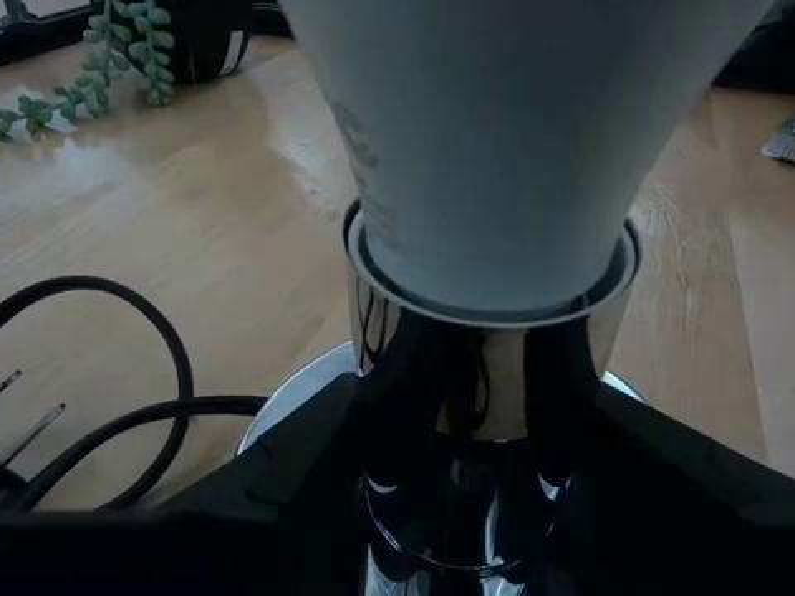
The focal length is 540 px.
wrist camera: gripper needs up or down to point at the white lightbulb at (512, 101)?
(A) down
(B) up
(B)

